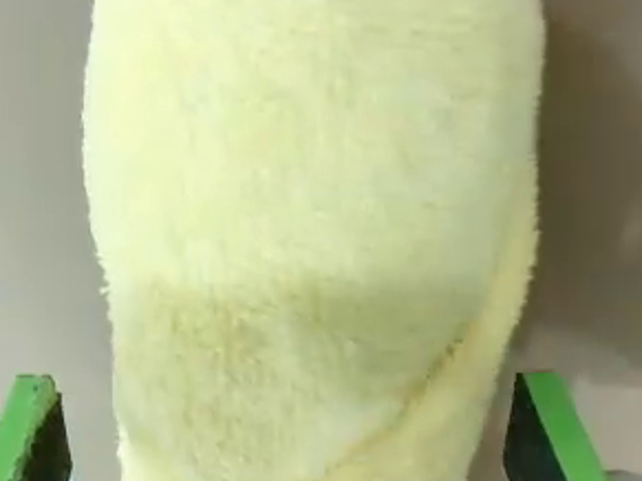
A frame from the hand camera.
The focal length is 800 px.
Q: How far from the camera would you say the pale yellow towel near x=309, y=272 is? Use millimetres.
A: 113
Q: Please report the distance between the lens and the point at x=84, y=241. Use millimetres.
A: 246
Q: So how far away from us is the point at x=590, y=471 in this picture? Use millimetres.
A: 106
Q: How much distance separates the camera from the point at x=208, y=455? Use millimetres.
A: 126
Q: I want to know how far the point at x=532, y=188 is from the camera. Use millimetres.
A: 123
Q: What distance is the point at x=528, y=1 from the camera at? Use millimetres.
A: 111
